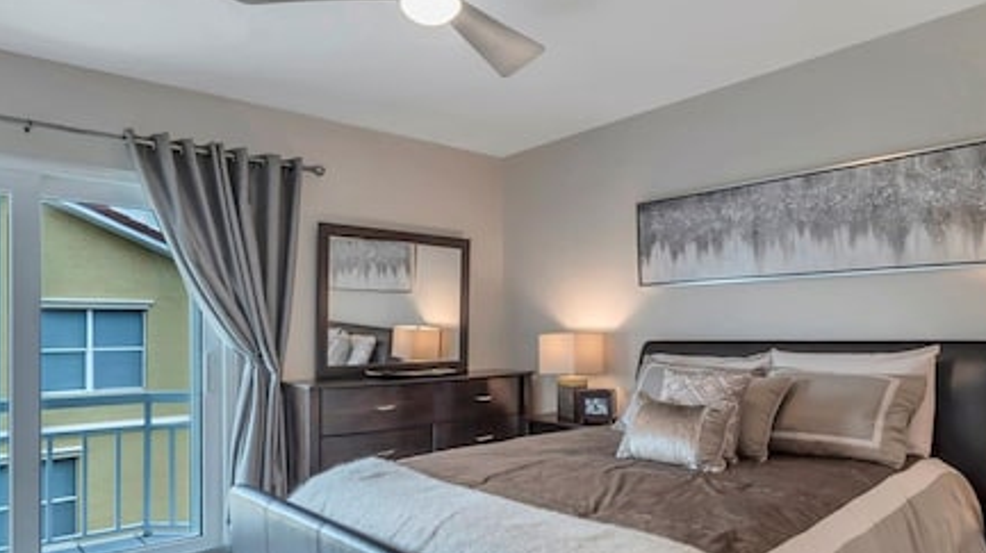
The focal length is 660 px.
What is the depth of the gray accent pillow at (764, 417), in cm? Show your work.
Endpoints: (773, 374), (743, 460)
Physical size ≈ 36.5 cm
Apparent size = √((773 - 743)² + (460 - 374)²) = 91 px
Depth = focal length × physical size / apparent size = 660 × 36.5 / 91 = 264.7 cm
